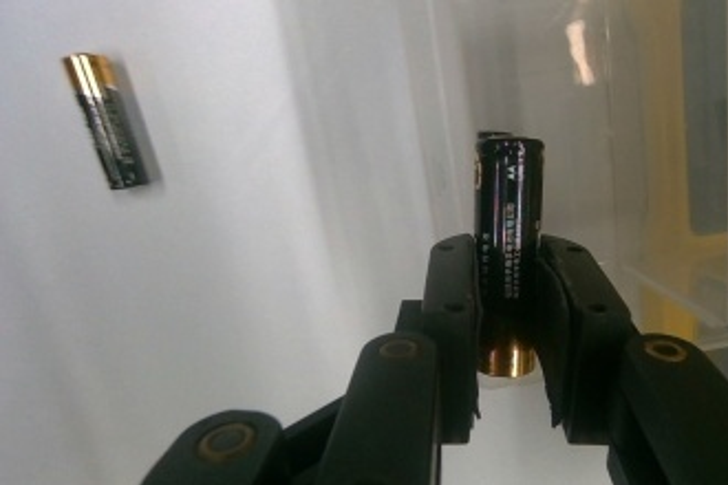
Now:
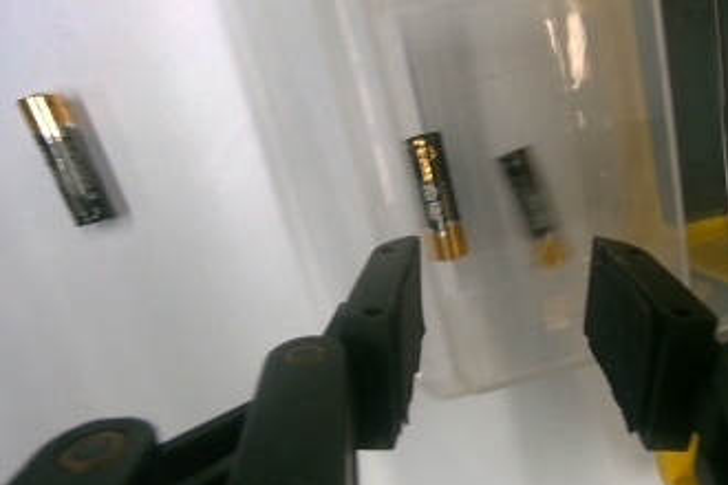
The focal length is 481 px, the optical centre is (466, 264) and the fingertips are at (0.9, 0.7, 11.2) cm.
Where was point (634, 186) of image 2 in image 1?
[662, 193]
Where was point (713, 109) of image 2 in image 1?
out of view
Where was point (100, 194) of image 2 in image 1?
[135, 159]
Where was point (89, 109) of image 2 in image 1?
[131, 72]
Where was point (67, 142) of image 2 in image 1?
[107, 104]
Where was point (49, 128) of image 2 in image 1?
[91, 89]
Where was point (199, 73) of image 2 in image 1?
[244, 45]
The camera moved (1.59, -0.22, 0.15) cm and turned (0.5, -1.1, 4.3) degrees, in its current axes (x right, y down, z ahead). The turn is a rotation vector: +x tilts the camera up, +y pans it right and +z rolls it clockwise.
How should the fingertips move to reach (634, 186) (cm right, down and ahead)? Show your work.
Same point in image 1: (662, 193)
Lens distortion: small
Corrected for the turn = (662, 193) rotated by (-0.5, 1.1, -4.3) degrees = (667, 182)
Parallax in x = 667 - 634 = 33 px
Pixels from centre = 667 - 466 = 201 px
Depth = (focal length · move right - pixels from centre · move ahead) / parallax = (481 · 1.59 - 201 · 0.15) / 33 = (764.79 - 30.15) / 33 = 734.64 / 33 = 22.3 cm
Right of the camera = (x - centre x) · depth / focal length = (634 - 466) · 22.3 / 481 = 7.8 cm
Down from the camera = (y - centre y) · depth / focal length = (186 - 264) · 22.3 / 481 = -3.6 cm
From the fingertips = (right, down, depth) - fingertips = (7.8, -3.6, 22.3) - (0.9, 0.7, 11.2) = (6.9, -4.3, 11.1) cm
Would the fingertips close on that exact spot? no
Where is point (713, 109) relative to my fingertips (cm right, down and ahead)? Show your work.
Same point in image 1: out of view, so can't triangulate
Depth ≈ 21.7 cm
Right of the camera = (x - centre x) · depth / focal length = (713 - 466) · 21.7 / 481 = 11.1 cm
Down from the camera = (y - centre y) · depth / focal length = (109 - 264) · 21.7 / 481 = -7.0 cm
From the fingertips = (right, down, depth) - fingertips = (11.1, -7.0, 21.7) - (0.9, 0.7, 11.2) = (10.2, -7.7, 10.5) cm
Would the fingertips close on that exact spot? no
